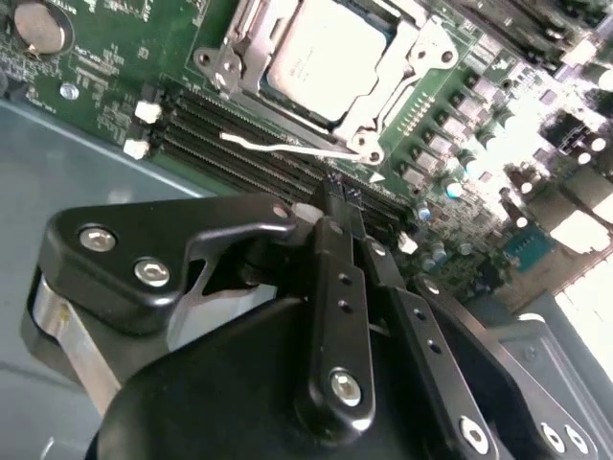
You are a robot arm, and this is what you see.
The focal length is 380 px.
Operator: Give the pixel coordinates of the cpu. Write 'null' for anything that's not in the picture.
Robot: 326,57
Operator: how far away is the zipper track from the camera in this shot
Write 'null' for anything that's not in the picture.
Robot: null
